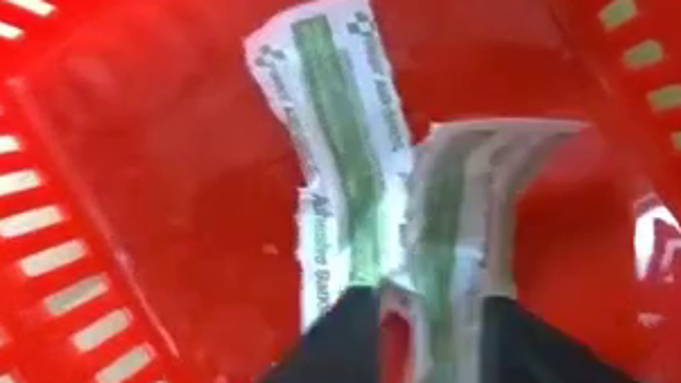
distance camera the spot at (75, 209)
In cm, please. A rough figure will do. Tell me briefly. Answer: Around 13 centimetres.
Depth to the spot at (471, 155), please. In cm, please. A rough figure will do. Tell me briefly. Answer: Maybe 11 centimetres.
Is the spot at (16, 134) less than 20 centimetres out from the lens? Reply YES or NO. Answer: YES.
